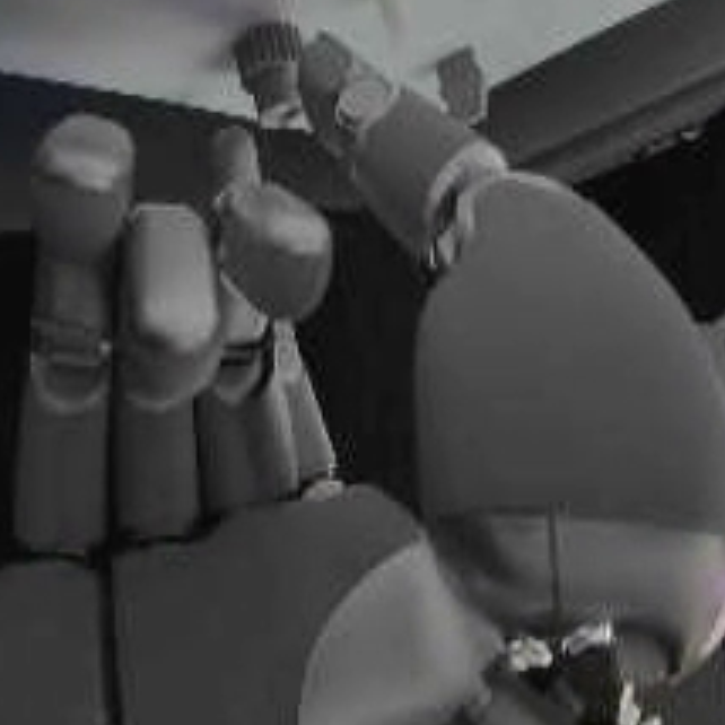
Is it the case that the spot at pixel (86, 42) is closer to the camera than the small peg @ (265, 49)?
Yes.
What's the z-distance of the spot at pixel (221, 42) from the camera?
11.4 cm.
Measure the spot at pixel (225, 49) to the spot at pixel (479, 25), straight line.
10.2 cm.
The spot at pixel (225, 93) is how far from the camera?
14.4 cm.
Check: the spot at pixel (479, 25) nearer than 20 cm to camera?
Yes.
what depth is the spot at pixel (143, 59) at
10.7 cm.
